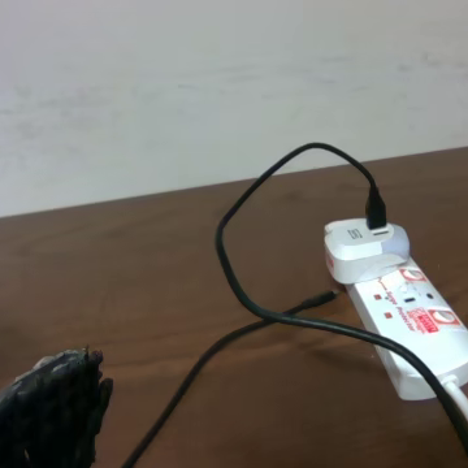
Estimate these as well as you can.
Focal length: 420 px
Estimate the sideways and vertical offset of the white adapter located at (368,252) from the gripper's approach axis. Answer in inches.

Right: 2.1 inches; down: 3.3 inches.

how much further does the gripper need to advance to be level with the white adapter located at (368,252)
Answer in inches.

Approximately 9.0 inches.

